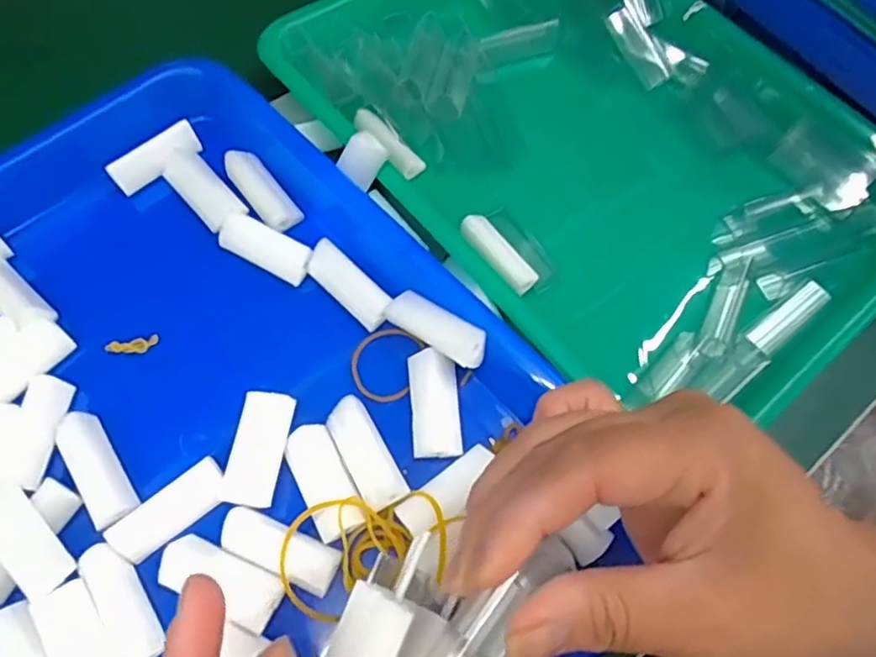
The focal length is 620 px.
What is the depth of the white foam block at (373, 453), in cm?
25.6
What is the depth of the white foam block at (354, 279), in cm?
29.0
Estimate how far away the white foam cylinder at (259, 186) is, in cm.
30.7
